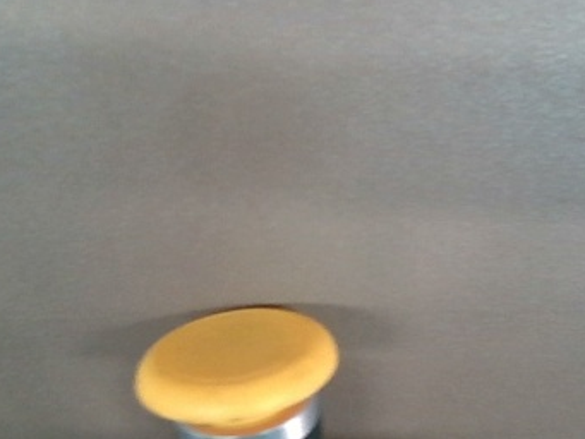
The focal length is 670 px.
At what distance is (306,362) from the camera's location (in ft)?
0.41

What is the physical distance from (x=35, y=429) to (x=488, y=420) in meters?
0.10

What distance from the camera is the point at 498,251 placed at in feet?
0.47

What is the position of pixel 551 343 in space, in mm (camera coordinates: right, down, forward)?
(60, 29, 150)

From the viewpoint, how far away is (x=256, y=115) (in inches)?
5.37

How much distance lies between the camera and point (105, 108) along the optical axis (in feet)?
0.44

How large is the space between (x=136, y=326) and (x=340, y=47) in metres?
0.07

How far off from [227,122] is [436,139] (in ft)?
0.14

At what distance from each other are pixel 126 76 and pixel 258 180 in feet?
0.11

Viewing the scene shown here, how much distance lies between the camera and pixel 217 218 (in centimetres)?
14.1

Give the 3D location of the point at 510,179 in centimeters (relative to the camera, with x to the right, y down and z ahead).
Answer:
(4.7, -0.9, 14.1)

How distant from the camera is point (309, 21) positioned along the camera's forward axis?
133 millimetres

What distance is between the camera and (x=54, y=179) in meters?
0.14

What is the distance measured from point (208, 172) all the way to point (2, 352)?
60 millimetres

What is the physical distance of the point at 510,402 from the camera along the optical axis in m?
0.15

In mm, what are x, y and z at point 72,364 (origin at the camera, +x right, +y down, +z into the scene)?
(-48, 32, 146)

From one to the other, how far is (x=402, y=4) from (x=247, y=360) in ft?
0.25

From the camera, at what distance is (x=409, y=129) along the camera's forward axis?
5.44 inches

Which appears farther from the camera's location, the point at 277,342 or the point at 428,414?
the point at 428,414
